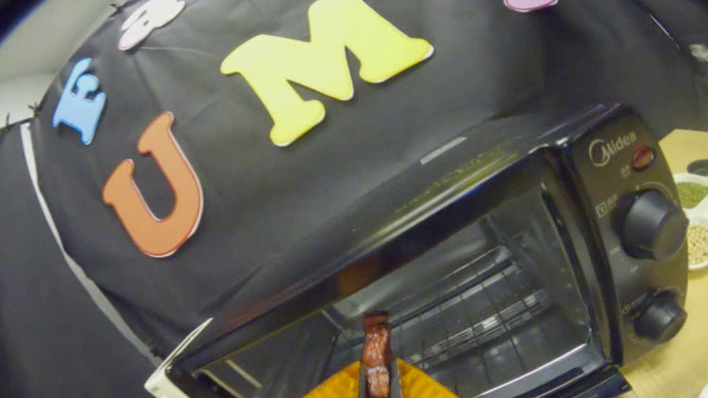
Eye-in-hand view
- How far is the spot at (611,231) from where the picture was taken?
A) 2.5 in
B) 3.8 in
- B)
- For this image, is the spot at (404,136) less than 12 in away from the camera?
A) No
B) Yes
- A)
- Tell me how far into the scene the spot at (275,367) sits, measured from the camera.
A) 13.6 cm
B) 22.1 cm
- B)
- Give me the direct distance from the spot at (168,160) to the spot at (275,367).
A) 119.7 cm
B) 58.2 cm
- B)
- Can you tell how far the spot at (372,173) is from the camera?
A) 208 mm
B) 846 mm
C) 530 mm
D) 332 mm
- C)
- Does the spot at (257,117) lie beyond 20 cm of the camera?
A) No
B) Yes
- B)
